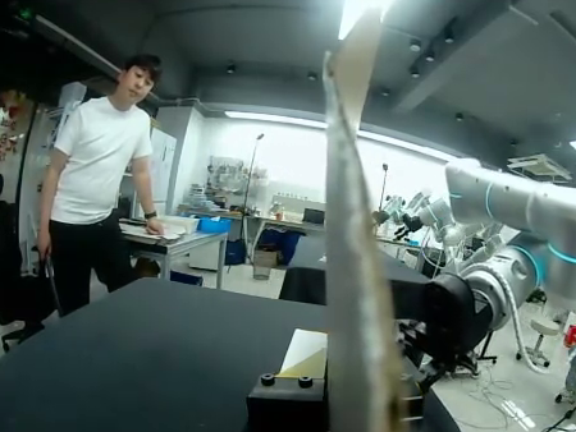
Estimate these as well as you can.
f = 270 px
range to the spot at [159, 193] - 387.3 centimetres.
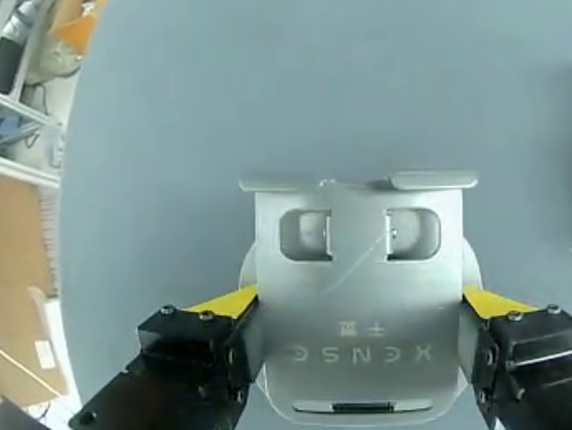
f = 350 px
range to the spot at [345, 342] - 10.4 centimetres.
